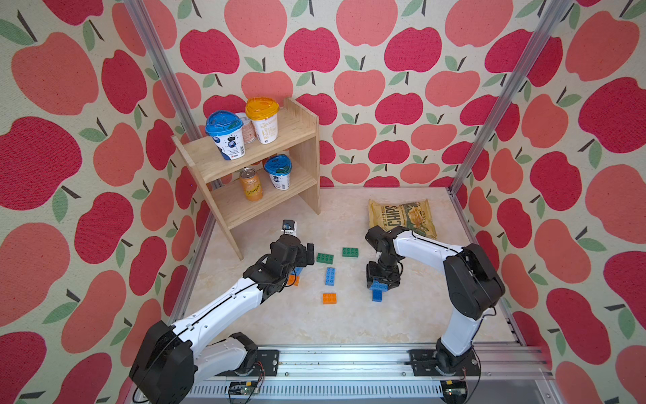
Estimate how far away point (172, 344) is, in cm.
45.3
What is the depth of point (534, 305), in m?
0.789
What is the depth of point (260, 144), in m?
0.757
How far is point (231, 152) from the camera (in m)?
0.687
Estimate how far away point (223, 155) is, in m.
0.692
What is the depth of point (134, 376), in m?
0.426
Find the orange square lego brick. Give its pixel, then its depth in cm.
(328, 298), 87.1 cm
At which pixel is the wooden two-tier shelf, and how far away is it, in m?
(298, 142), 0.785 m
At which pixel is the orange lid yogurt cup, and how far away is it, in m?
(266, 131), 0.722 m
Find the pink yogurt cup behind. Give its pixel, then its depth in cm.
(250, 137), 76.0 cm
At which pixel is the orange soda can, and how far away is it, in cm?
(250, 182), 81.8 cm
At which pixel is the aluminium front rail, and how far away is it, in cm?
(316, 372), 74.9 cm
